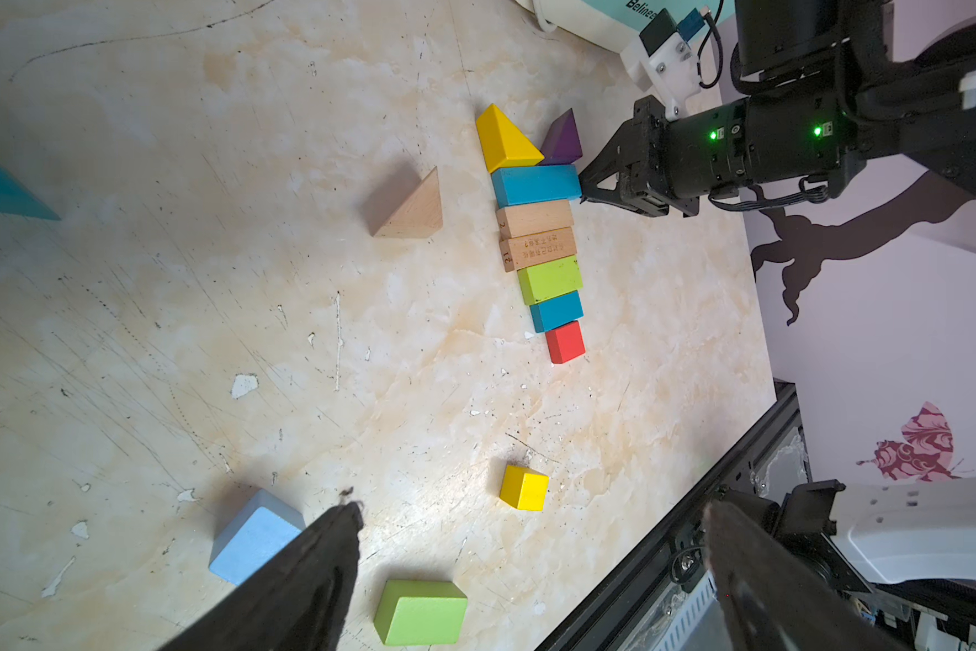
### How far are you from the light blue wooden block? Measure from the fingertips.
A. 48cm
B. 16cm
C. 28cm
B

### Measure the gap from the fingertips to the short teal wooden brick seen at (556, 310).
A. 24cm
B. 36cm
A

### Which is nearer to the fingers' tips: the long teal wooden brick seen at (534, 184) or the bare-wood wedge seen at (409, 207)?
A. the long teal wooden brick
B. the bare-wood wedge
B

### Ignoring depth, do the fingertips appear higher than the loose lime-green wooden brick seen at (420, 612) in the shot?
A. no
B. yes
B

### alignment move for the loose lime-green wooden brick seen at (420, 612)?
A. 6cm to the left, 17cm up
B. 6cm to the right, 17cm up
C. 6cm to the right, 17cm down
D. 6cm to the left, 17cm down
D

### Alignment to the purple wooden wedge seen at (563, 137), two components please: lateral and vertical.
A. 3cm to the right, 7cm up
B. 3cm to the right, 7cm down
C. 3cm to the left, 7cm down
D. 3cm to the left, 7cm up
A

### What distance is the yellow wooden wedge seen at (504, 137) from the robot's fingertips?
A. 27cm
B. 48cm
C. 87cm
A

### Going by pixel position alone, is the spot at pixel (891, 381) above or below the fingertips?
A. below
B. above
B

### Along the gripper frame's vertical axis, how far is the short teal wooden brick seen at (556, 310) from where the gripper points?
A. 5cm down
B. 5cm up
A

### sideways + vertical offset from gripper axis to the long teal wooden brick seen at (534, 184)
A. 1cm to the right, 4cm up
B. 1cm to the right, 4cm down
A

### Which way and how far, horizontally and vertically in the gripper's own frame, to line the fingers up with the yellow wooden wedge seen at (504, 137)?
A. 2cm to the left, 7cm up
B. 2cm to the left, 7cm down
A

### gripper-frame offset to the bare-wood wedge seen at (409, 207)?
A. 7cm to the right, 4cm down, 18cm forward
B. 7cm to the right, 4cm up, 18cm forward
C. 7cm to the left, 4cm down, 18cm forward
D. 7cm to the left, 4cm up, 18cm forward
D

